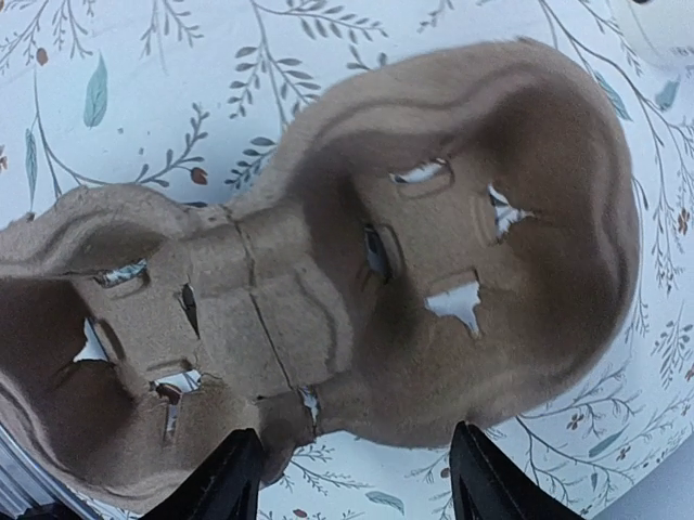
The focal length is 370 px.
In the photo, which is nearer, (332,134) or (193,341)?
(332,134)

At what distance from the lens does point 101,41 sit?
0.096 m

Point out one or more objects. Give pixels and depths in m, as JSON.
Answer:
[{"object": "brown pulp carrier", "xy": [434, 249], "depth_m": 0.128}]

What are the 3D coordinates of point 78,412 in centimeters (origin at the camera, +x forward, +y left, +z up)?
(10.7, 10.3, -5.9)

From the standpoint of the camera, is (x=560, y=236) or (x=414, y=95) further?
(x=560, y=236)

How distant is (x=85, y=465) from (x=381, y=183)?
0.497 feet

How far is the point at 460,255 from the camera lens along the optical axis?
5.09 inches

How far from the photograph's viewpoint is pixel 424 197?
0.405 ft

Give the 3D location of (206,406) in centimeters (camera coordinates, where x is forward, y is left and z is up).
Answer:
(12.6, 5.4, -5.7)

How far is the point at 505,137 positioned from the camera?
3.92 inches

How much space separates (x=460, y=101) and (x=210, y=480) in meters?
0.098

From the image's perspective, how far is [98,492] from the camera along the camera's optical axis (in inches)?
3.90

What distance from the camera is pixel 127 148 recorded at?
0.354 ft

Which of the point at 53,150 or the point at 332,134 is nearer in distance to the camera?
the point at 332,134

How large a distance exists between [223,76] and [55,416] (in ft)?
0.446

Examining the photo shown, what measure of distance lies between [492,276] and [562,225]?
0.115 feet

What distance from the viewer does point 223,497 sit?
0.062 metres

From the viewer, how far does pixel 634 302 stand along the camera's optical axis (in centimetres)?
15.1
